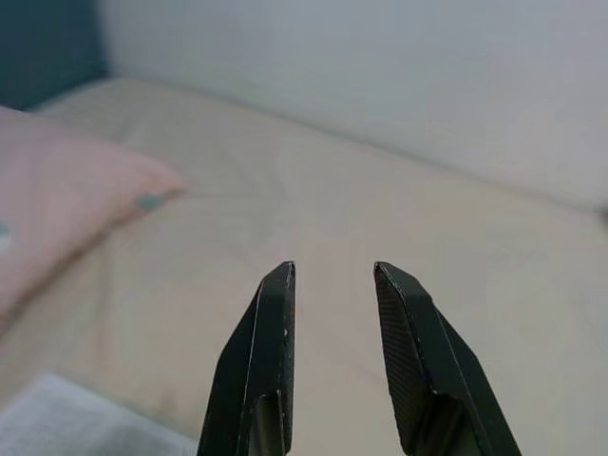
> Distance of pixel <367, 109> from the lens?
88.1 centimetres
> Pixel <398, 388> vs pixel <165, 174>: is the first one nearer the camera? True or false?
true
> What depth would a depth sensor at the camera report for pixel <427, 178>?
84.9 centimetres
